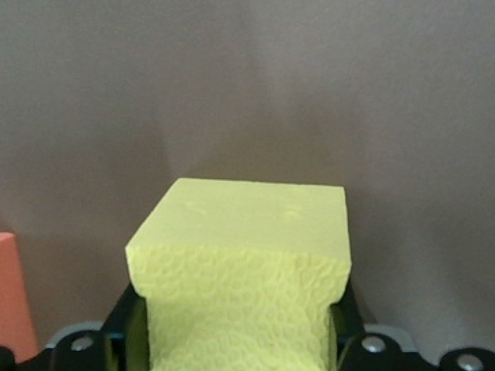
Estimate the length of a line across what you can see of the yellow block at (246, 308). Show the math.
Actual size ≈ 4.7 cm
Edges: (149, 308), (328, 308)
Size in pixels = 328 − 149 = 179 px
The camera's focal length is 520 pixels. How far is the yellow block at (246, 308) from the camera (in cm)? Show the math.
Depth = focal length × actual size ÷ size in pixels = 520 × 4.7 ÷ 179 = 13.7 cm
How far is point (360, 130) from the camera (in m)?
0.186
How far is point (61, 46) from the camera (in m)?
0.188
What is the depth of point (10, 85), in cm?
19.1
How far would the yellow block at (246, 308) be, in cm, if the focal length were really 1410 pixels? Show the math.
Depth = focal length × actual size ÷ size in pixels = 1410 × 4.7 ÷ 179 = 37.0 cm
